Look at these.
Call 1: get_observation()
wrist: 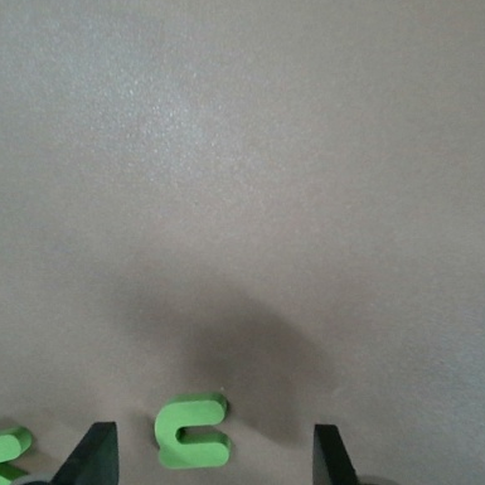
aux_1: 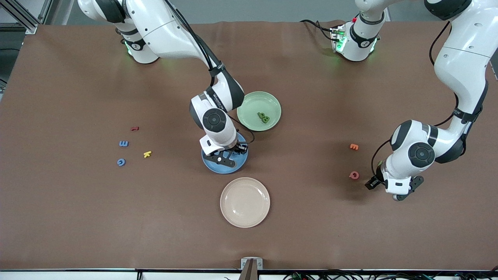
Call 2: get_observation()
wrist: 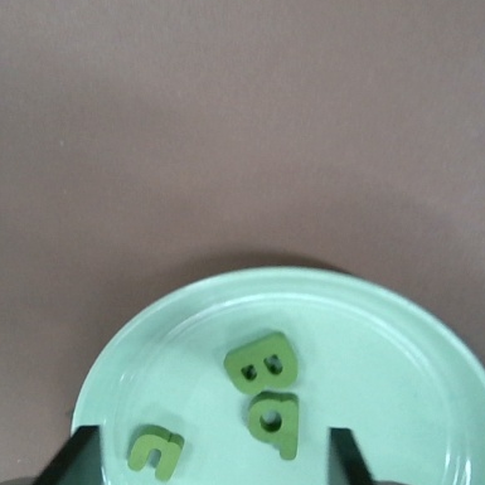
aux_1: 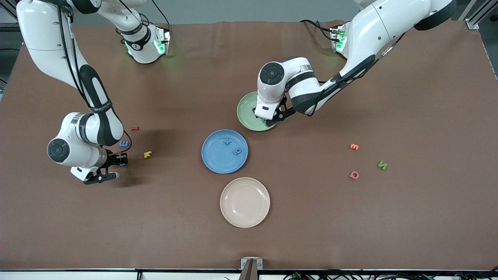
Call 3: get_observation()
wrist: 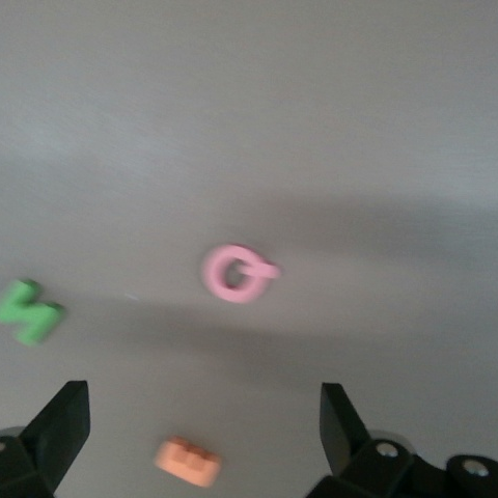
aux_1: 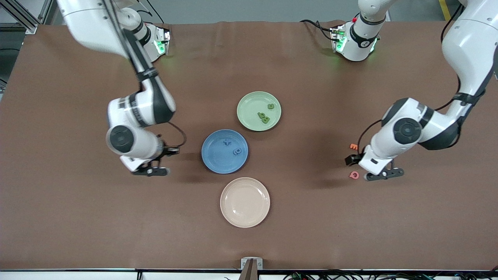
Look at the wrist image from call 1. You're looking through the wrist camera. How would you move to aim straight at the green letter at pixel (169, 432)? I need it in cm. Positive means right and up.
-1.5, 1.0
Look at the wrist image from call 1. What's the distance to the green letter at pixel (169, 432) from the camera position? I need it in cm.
16.4
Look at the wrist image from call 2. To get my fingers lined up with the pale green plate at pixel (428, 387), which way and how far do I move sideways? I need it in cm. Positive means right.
9.4
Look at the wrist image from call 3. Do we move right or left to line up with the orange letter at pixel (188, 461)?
left
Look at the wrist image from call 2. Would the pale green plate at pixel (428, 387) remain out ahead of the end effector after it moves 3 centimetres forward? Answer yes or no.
Yes
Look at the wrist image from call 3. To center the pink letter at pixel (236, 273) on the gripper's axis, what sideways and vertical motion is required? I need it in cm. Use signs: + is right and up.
1.5, 4.4
